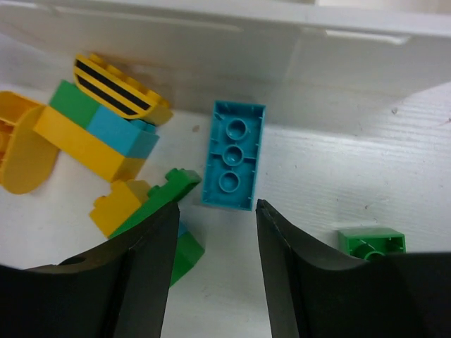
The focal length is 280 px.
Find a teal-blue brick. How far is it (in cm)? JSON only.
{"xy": [134, 139], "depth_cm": 16.9}
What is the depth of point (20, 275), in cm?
4.1
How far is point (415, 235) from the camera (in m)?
0.176
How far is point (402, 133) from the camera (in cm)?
17.7
